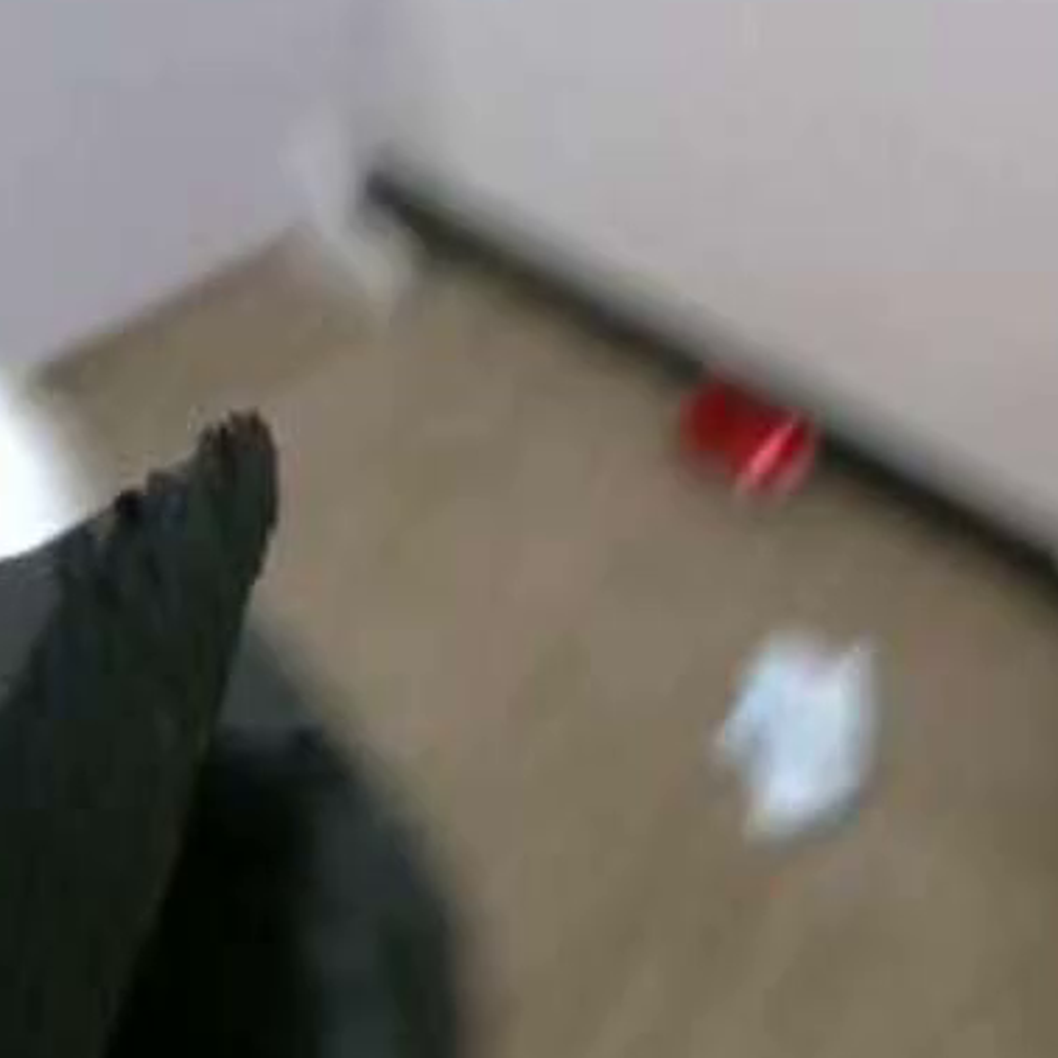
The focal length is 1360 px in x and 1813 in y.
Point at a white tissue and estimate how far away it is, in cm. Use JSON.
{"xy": [799, 734], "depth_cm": 99.5}
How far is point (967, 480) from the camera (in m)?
1.203
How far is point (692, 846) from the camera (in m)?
0.929
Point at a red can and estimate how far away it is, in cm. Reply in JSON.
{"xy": [745, 440], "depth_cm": 120.9}
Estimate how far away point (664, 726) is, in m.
1.005
